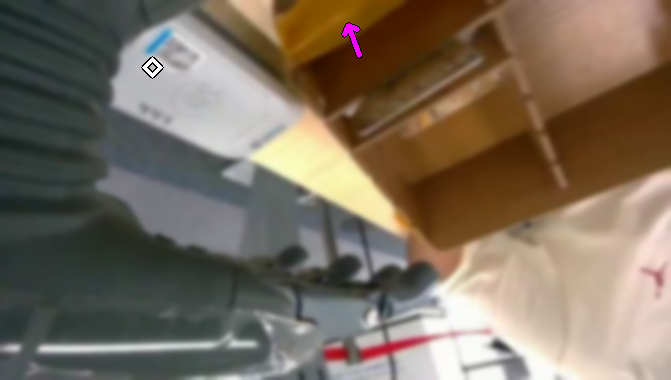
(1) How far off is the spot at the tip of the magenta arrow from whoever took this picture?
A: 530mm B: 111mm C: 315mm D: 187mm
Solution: D
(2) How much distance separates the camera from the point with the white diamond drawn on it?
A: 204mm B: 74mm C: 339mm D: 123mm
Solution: A
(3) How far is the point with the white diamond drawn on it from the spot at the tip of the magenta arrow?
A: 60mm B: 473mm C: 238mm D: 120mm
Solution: D
